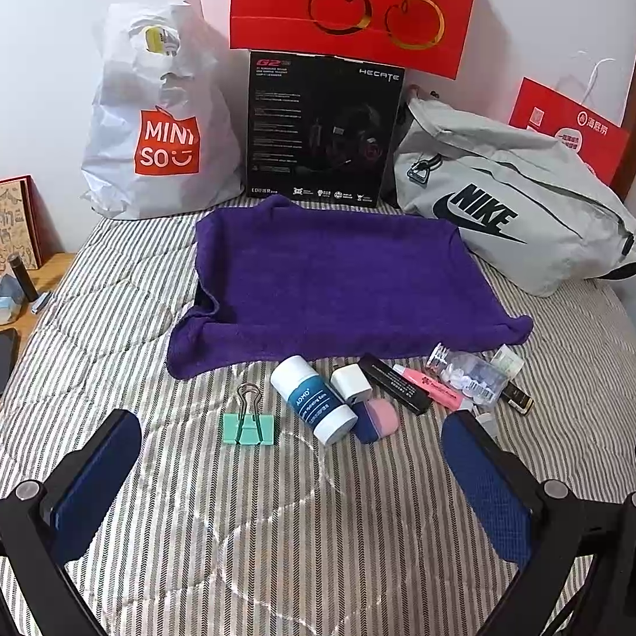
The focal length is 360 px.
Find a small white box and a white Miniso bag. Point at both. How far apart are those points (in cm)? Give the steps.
Small white box: pixel (351, 381), depth ≈ 30.0 cm
White Miniso bag: pixel (158, 120), depth ≈ 37.7 cm
Offset in the image plane ≈ 36.8 cm
Depth offset = 37.7 − 30.0 = 7.7 cm
Straight-line distance = √(offset in the image plane² + depth offset²) = √(36.8² + 7.7²) = 37.6 cm
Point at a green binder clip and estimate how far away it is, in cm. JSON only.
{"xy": [248, 424], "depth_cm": 27.8}
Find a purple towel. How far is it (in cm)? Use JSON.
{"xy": [338, 278], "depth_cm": 41.9}
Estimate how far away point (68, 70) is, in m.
0.438
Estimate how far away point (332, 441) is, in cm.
27.6
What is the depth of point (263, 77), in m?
0.405
